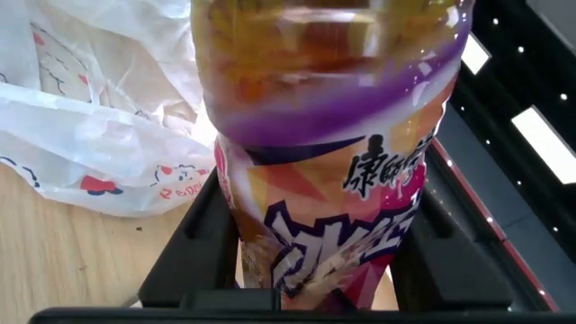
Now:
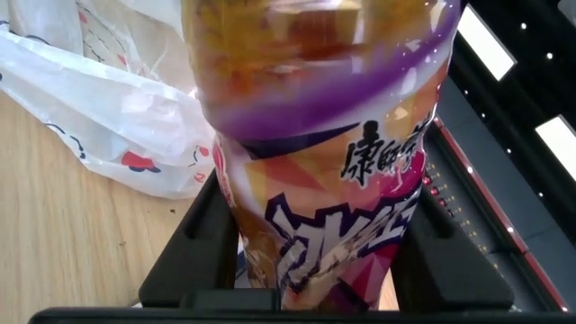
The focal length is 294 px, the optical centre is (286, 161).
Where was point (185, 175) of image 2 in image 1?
[149, 194]
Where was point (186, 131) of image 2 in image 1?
[145, 153]
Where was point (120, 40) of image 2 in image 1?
[81, 59]
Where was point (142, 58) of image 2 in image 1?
[106, 75]
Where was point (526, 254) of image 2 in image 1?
[504, 242]
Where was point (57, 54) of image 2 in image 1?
[1, 88]
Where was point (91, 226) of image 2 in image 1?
[49, 254]
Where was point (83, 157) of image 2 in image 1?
[37, 186]
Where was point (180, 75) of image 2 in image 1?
[149, 89]
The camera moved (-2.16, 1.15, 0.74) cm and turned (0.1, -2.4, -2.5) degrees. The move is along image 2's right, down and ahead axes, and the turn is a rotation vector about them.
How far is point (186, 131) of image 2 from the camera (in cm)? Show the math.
Match in image 1: (145, 153)
Lens distortion: small
Corrected for the turn = (145, 153) rotated by (-0.1, 2.4, 2.5) degrees = (160, 148)
Disparity in x = 160 - 186 = -26 px
Pixels from centre = 160 - 286 = -126 px
Depth = (focal length · move right - pixels from centre · move ahead) / disparity = (294 · (-2.16) - (-126) · 0.74) / (-26) = (-635.04 - (-93.24)) / (-26) = -541.8 / (-26) = 20.8 cm
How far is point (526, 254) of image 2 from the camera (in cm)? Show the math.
Match in image 1: (504, 242)
Lens distortion: small
Corrected for the turn = (504, 242) rotated by (-0.1, 2.4, 2.5) degrees = (520, 255)
Disparity in x = 520 - 526 = -6 px, too small to triangulate
Depth ≈ 152.4 cm
